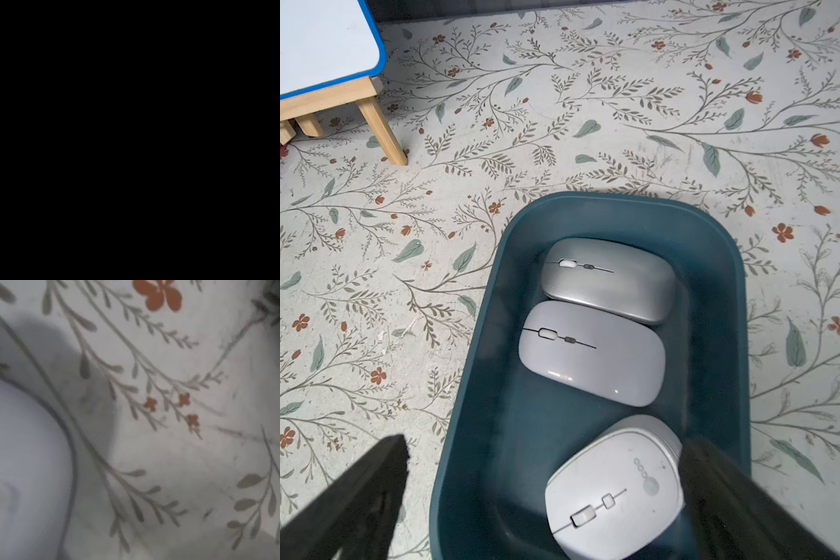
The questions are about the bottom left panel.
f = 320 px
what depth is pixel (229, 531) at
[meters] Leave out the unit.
0.101

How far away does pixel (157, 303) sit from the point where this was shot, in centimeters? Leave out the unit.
10.3

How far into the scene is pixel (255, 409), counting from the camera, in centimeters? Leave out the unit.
10.2

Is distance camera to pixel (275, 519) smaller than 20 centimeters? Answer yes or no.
Yes

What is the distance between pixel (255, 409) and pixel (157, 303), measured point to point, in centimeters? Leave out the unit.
4.3

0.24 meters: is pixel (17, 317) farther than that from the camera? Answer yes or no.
No

